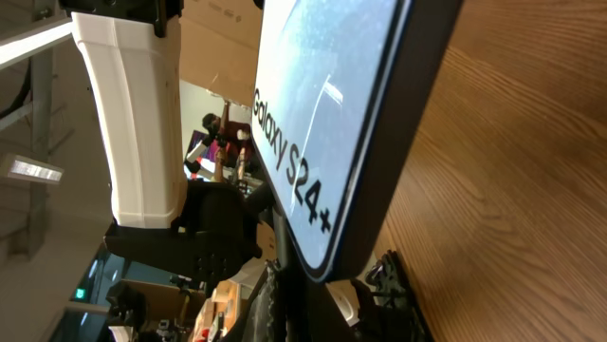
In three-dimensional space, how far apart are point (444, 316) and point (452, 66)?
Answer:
19.1 in.
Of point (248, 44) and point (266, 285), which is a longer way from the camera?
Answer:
Point (248, 44).
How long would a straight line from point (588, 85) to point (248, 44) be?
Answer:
24.7 in.
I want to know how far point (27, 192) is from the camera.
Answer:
150.1 in.
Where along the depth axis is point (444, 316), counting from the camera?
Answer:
18.5 in.
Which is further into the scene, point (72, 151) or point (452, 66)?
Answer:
Point (72, 151).
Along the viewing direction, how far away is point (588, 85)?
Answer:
15.5 in.
